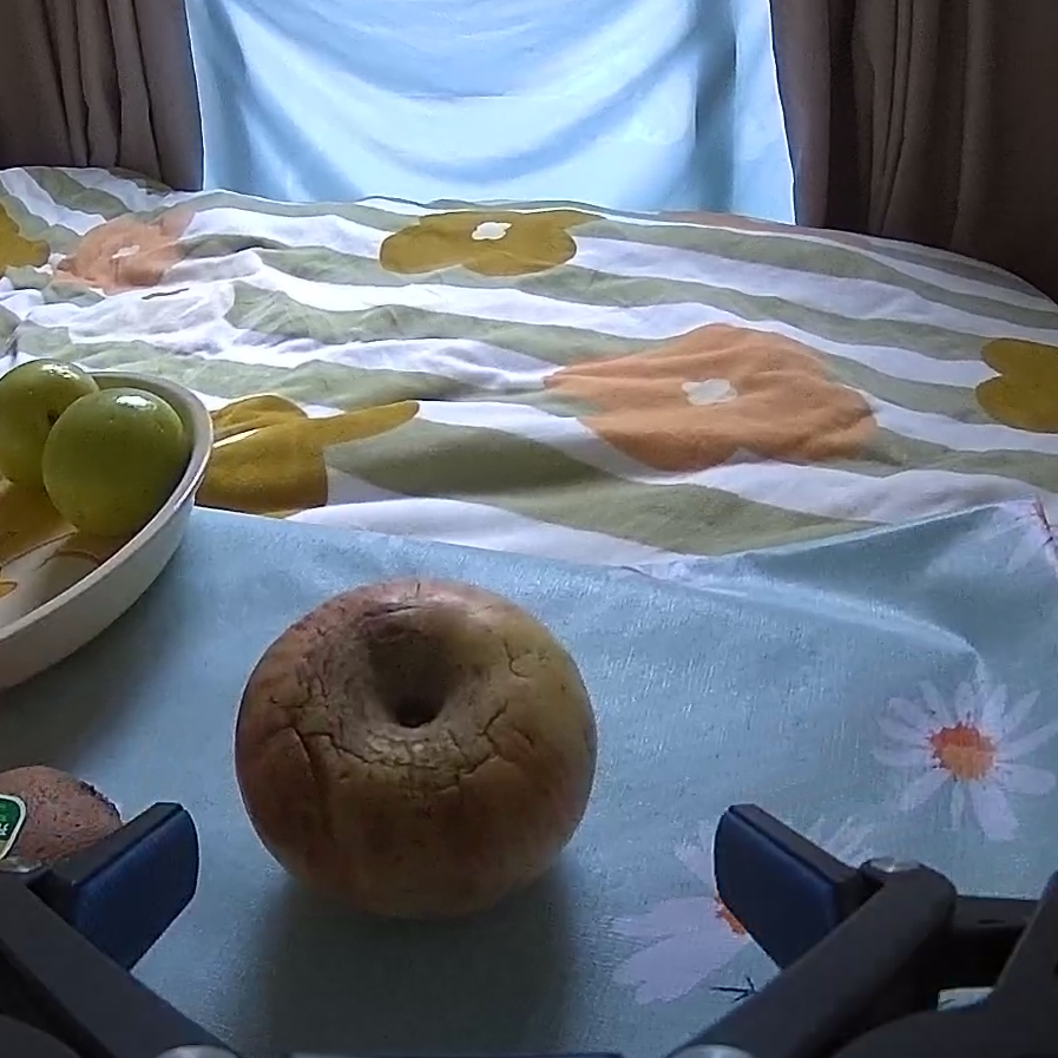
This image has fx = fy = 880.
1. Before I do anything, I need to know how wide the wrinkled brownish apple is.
~0.070m.
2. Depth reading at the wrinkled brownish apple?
~0.158m.
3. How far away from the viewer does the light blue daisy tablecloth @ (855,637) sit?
~0.241m.
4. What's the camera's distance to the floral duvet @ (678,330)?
~0.818m.
